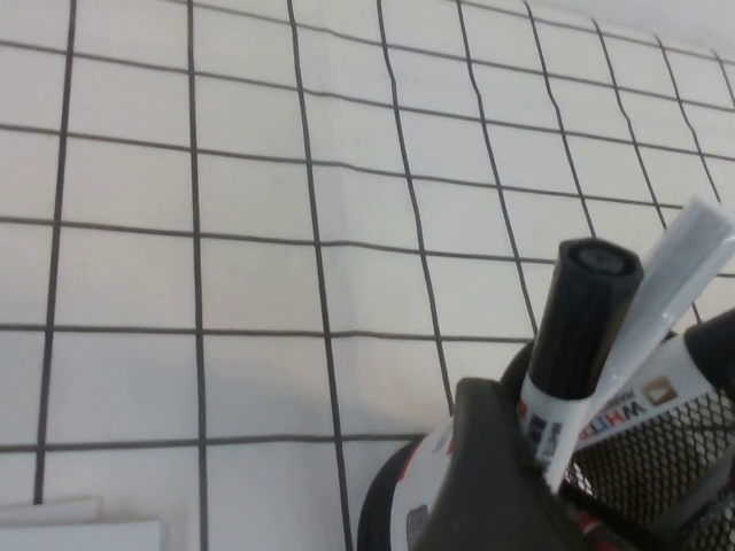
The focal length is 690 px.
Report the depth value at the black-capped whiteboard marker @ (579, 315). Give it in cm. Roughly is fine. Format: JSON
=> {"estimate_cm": 13}
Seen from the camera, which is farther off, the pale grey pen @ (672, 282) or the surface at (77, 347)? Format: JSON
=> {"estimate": "surface at (77, 347)"}
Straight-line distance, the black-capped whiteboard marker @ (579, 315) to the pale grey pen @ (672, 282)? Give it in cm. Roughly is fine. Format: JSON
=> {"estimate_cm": 3}
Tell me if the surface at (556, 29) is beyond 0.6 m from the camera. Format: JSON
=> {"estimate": false}
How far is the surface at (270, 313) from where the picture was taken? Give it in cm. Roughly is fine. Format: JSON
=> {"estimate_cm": 26}
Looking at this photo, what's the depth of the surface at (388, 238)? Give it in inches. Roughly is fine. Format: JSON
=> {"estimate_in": 12}
